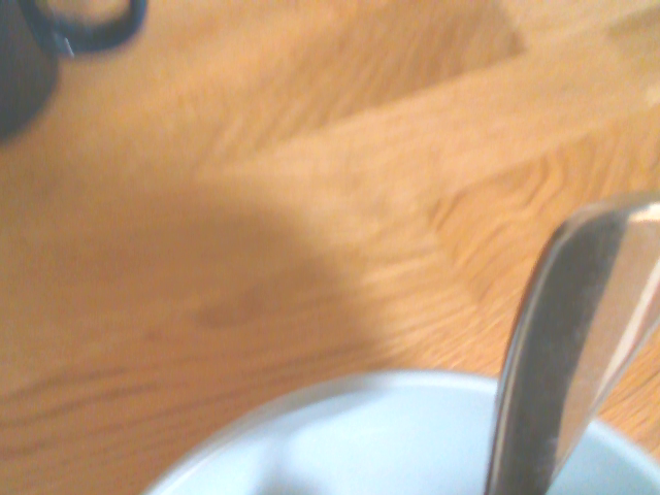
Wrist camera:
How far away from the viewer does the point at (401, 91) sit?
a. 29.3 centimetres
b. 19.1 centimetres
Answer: a
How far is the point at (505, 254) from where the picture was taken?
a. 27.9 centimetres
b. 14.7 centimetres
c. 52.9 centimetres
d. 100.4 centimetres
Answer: a
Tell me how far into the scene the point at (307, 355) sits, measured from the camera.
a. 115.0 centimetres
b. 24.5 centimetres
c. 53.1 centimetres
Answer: b
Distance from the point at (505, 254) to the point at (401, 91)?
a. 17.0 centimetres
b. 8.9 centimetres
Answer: b
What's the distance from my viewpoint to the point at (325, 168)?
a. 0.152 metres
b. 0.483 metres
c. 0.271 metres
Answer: c
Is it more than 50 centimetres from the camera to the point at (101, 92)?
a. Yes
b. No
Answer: b
